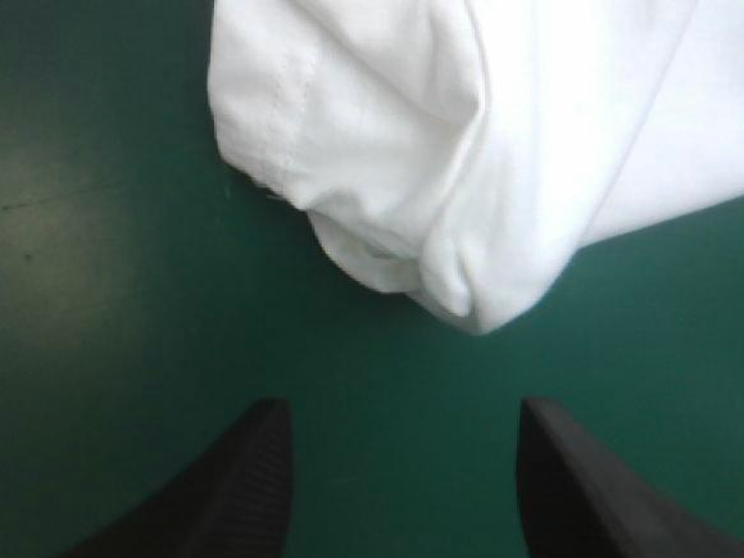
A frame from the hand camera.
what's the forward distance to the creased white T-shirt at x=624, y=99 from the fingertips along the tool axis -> 6.2 cm
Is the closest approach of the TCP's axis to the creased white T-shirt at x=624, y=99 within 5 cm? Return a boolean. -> False
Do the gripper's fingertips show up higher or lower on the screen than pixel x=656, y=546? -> Higher
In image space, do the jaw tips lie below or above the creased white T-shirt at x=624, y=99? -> Below
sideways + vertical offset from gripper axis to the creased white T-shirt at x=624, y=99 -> Right: 5.3 cm, up: 5.7 cm
